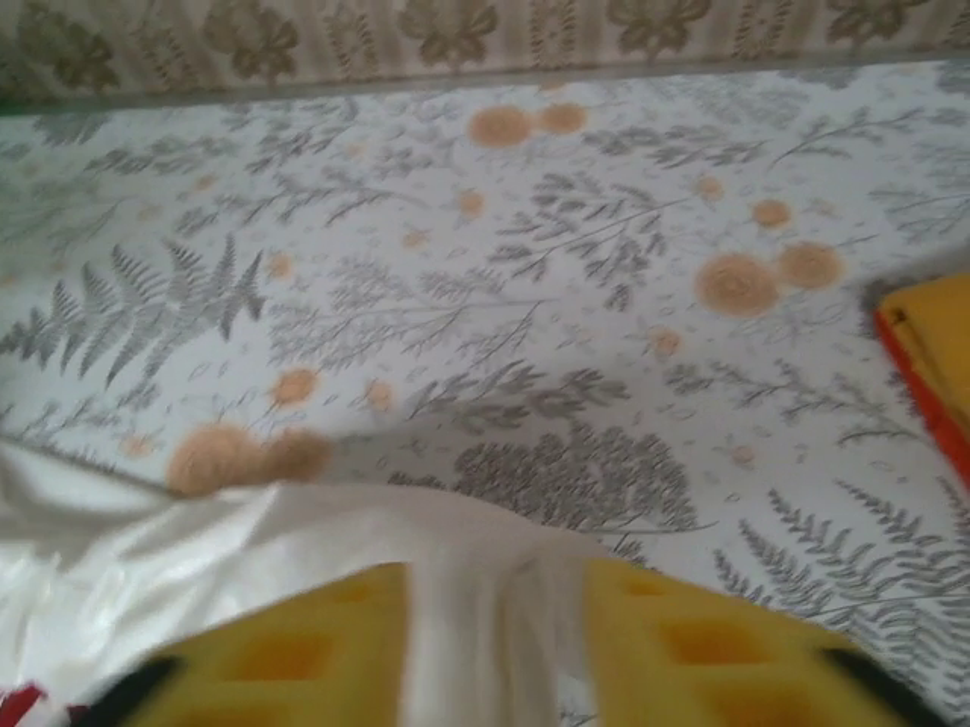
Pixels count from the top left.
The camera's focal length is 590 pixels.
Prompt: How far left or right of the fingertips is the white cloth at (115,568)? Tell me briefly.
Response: Looks like 14.6 cm to the left.

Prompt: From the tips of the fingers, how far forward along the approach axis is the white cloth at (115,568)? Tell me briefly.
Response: The white cloth at (115,568): 10.4 cm.

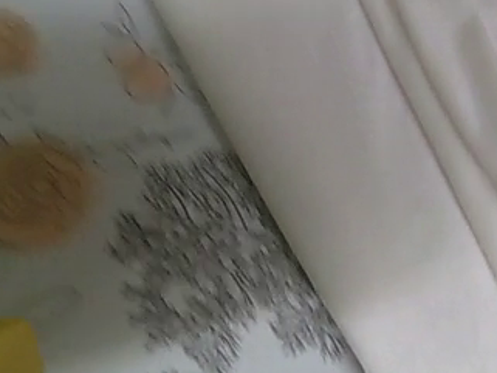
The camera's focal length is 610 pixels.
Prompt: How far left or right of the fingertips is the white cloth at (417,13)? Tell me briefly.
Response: Looks like 2.9 cm to the right.

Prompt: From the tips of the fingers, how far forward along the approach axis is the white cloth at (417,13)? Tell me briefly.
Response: The white cloth at (417,13): 13.5 cm.

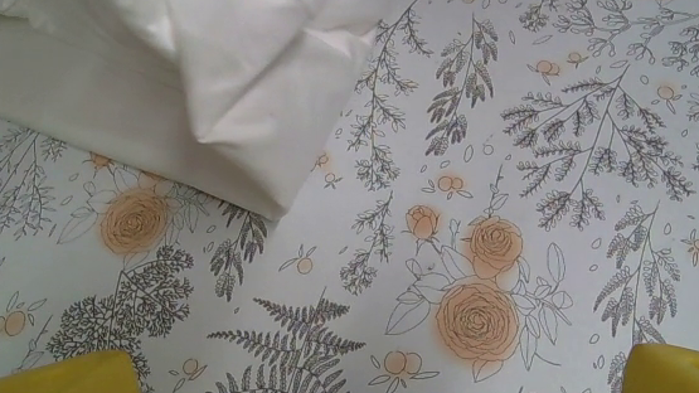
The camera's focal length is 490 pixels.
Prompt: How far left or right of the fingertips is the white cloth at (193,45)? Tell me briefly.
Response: Looks like 7.4 cm to the left.

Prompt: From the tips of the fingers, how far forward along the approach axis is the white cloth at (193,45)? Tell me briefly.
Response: The white cloth at (193,45): 13.4 cm.

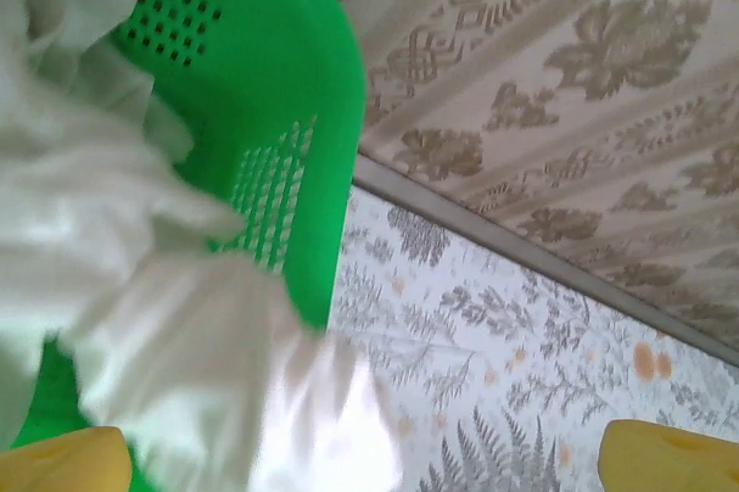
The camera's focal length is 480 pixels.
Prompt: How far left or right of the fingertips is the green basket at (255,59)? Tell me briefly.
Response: Looks like 5.3 cm to the left.

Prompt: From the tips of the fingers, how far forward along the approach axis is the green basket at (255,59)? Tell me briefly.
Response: The green basket at (255,59): 19.1 cm.

